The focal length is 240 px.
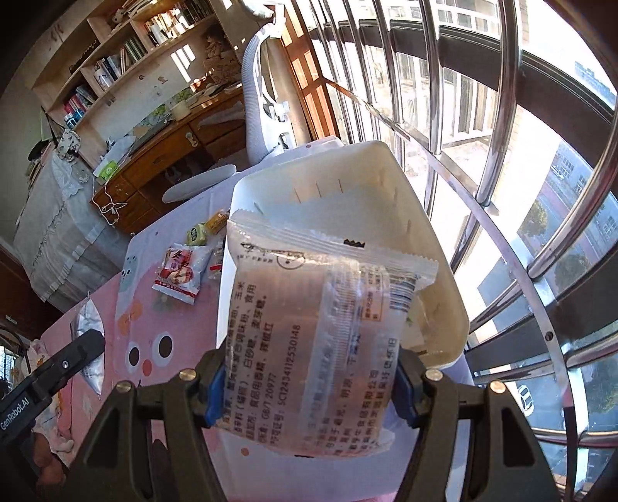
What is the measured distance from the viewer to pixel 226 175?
542mm

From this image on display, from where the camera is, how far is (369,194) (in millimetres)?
375

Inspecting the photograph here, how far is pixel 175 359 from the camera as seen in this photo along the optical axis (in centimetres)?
33.3

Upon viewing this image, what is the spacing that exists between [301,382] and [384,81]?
0.51 m

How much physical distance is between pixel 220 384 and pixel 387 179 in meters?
0.36

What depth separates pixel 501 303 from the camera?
9.95 inches

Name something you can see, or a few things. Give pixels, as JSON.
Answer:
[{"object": "bin", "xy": [437, 270]}, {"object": "clear printed snack packet", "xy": [321, 340]}]

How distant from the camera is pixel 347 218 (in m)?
0.36

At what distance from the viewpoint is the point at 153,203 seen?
1174 millimetres

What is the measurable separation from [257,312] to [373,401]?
0.05 meters

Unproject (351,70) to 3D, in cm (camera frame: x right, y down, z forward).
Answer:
(10.2, -48.2, 42.6)

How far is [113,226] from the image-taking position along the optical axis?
1136 mm

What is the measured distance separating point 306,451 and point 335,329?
5.2cm

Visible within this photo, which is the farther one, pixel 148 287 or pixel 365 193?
pixel 148 287

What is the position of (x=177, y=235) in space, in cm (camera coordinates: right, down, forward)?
(-31.0, -7.2, 48.7)

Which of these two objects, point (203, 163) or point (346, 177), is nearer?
point (346, 177)

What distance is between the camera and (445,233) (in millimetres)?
406

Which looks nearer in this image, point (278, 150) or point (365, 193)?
point (365, 193)
